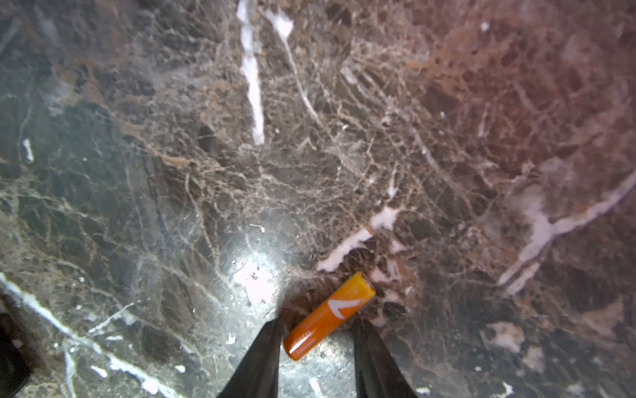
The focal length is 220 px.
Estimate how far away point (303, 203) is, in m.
0.092
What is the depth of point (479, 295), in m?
0.090
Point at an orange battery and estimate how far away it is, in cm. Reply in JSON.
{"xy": [356, 292], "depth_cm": 8.5}
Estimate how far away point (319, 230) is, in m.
0.093
